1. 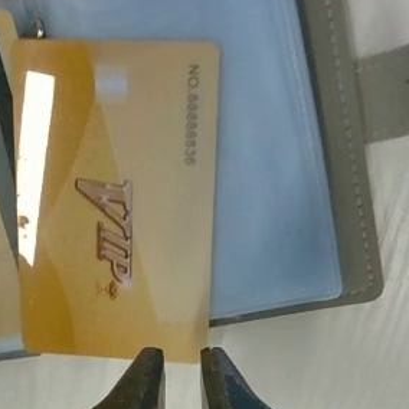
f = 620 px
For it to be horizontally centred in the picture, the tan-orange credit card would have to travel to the right.
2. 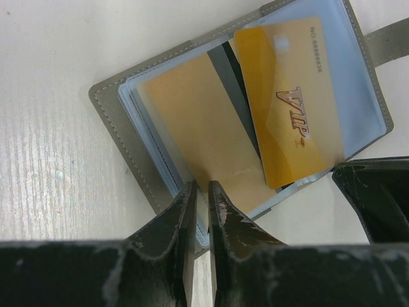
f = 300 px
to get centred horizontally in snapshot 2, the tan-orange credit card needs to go left.
